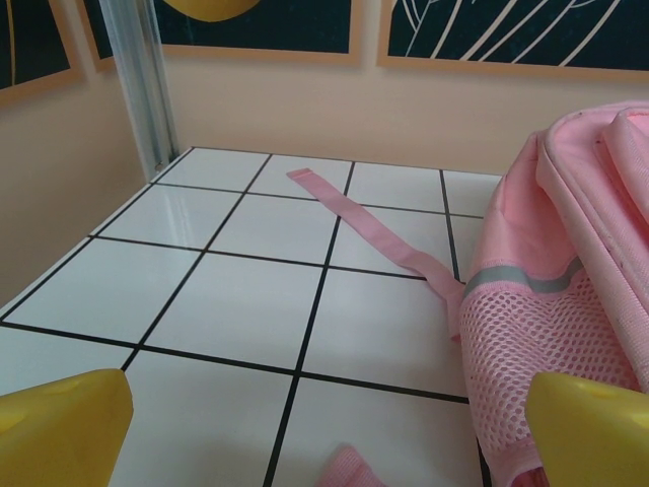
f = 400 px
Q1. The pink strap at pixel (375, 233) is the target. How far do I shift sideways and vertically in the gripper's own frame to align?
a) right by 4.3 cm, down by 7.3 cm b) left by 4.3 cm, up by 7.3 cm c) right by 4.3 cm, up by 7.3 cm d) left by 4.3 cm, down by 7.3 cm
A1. a

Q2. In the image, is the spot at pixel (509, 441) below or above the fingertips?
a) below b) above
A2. a

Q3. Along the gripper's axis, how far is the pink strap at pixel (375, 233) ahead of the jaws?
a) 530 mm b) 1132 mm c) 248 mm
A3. c

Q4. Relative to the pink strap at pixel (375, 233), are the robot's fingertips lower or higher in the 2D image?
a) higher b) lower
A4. b

